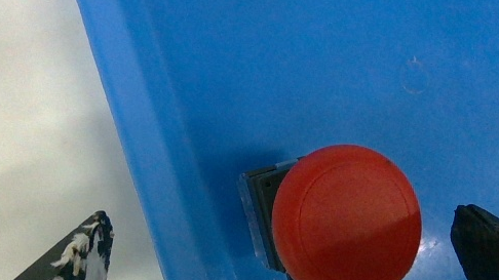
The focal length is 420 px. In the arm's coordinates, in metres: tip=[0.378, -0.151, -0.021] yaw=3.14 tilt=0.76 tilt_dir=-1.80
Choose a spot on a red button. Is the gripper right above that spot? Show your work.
Red button: at (346, 222)
Spot straight below the gripper: (286, 228)
Offset right in the image ≈ 0.014 m
Offset up in the image ≈ 0.001 m
Image right, in the arm's axes = (cos(yaw), sin(yaw)) = (cos(3.14), sin(3.14)) = (-1.000, 0.002)
Image up, in the arm's axes = (-sin(yaw), cos(yaw)) = (-0.002, -1.000)
Move = offset right × image right + offset up × image up = 0.014 × (-1.000, 0.002) + 0.001 × (-0.002, -1.000) = (-0.014, -0.001) m
New position = tip + move = (0.378, -0.151) + (-0.014, -0.001) = (0.364, -0.152) m
Distance to move = √((-0.014)² + (-0.001)²) = 0.014 m
Lined up (within 0.02 m)? 0.014 < 0.02, so yes
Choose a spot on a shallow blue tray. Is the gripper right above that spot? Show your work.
Shallow blue tray: at (96, 30)
Spot straight below the gripper: (286, 228)
Offset right in the image ≈ -0.053 m
Offset up in the image ≈ 0.067 m
Image right, in the arm's axes = (cos(yaw), sin(yaw)) = (cos(3.14), sin(3.14)) = (-1.000, 0.002)
Image up, in the arm's axes = (-sin(yaw), cos(yaw)) = (-0.002, -1.000)
Move = offset right × image right + offset up × image up = -0.053 × (-1.000, 0.002) + 0.067 × (-0.002, -1.000) = (0.053, -0.067) m
New position = tip + move = (0.378, -0.151) + (0.053, -0.067) = (0.431, -0.218) m
Distance to move = √(0.053² + (-0.067)²) = 0.085 m
Lined up (within 0.02 m)? 0.085 ≥ 0.02, so no
